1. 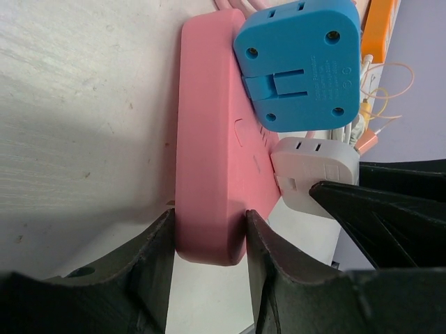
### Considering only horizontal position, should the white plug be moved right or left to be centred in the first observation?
left

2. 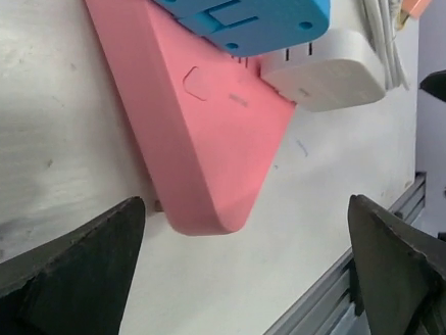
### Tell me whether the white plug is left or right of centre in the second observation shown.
right

